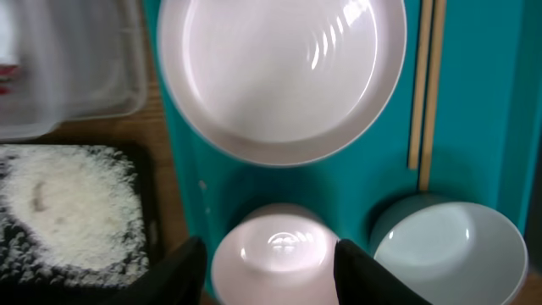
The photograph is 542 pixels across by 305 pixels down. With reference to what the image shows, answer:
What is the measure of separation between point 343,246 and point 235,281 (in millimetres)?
200

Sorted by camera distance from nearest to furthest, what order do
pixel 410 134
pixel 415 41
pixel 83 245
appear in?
1. pixel 415 41
2. pixel 410 134
3. pixel 83 245

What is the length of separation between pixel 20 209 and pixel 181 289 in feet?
1.053

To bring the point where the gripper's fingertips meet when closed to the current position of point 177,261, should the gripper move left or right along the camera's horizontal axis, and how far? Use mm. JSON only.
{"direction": "left", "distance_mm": 24}

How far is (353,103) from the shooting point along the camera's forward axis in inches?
9.07

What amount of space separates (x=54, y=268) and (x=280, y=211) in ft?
0.888

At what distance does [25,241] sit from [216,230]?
21.4cm

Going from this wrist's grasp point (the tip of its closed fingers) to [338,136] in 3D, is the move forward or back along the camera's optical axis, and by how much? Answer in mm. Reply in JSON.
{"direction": "forward", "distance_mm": 136}

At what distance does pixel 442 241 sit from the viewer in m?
0.261

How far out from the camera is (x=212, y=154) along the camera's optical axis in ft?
0.847

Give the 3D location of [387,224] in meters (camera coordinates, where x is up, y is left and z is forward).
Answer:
(-0.060, -0.098, 0.232)

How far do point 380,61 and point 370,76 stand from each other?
13 millimetres

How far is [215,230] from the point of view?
11.03 inches

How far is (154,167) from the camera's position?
0.267m

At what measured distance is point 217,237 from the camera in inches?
11.12

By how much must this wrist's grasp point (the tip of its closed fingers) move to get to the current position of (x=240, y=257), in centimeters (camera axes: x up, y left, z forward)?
(-6.5, 2.9, 16.6)

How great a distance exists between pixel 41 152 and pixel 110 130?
7.4 cm

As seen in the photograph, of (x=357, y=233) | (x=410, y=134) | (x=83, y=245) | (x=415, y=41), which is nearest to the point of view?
(x=415, y=41)

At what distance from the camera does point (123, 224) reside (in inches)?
11.09

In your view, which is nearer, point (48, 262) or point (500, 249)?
point (500, 249)

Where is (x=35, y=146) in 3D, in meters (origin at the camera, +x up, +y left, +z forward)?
(0.007, 0.229, 0.264)

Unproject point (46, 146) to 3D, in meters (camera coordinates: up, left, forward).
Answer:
(0.007, 0.218, 0.263)

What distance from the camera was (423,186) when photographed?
0.250 m

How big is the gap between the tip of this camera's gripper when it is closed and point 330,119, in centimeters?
16.3

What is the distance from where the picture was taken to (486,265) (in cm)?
24.0

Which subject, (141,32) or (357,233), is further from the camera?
(357,233)
